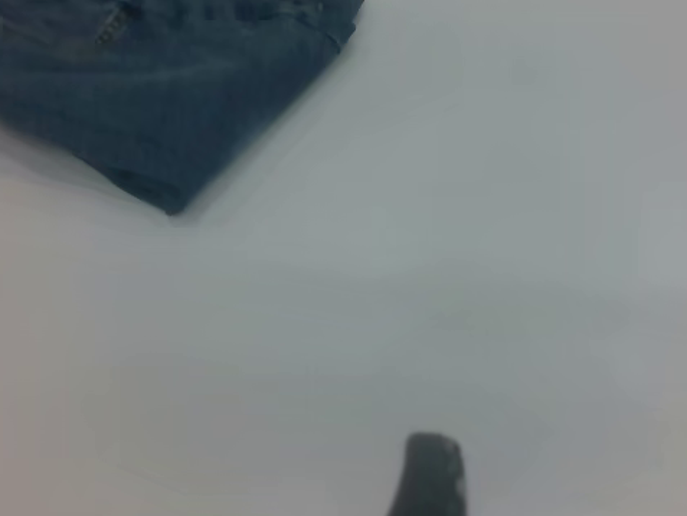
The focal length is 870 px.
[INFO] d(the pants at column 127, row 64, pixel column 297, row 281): 17.6 centimetres
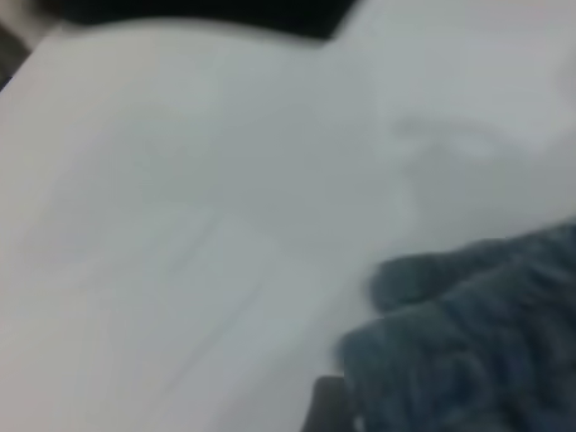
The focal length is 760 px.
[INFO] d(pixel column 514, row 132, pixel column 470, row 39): 7.5 centimetres
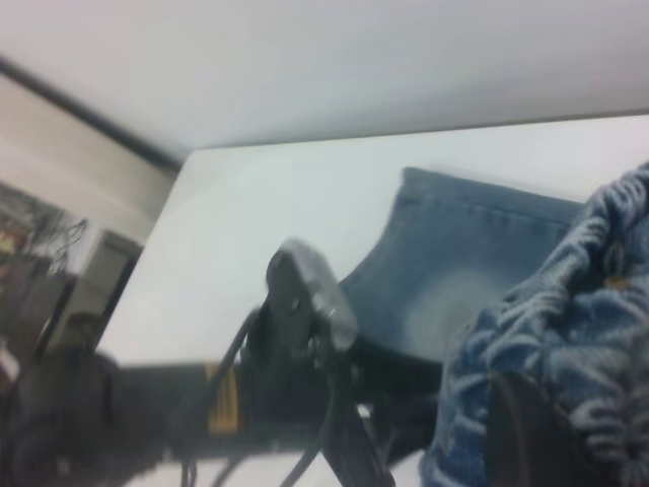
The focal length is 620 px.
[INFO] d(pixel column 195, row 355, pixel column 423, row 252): 36.9 centimetres
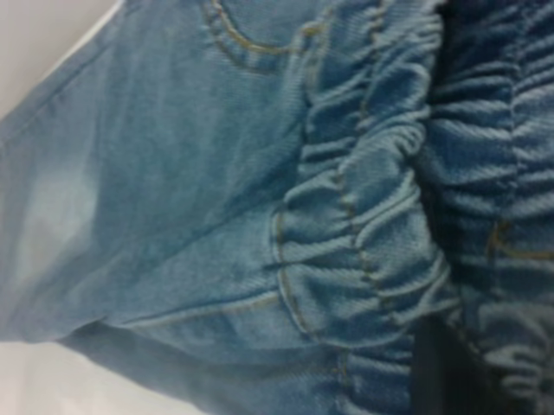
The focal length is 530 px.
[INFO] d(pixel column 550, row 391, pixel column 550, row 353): 0.8 centimetres
